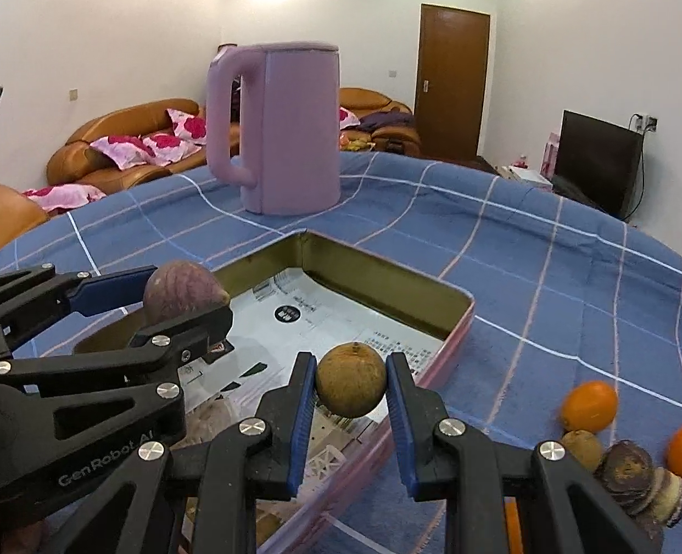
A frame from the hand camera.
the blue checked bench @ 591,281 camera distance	27.8 centimetres
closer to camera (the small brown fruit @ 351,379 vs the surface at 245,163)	the small brown fruit @ 351,379
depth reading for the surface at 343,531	11.9 centimetres
